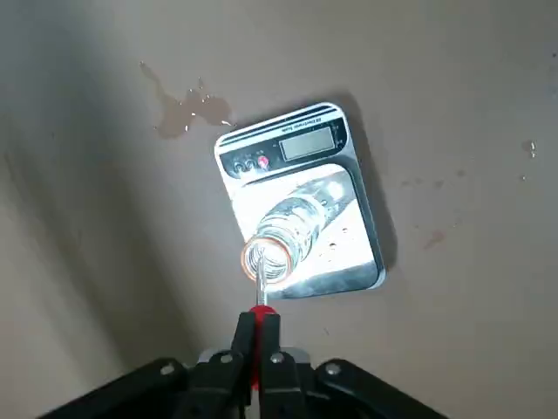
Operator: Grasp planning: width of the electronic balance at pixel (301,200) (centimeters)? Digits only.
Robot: 14.0
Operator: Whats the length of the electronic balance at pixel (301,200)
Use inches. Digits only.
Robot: 7.8
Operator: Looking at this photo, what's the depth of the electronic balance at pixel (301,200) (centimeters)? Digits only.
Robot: 33.8
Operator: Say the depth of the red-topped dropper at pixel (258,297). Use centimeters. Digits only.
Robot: 18.5
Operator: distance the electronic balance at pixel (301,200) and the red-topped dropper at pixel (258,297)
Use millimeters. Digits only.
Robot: 167
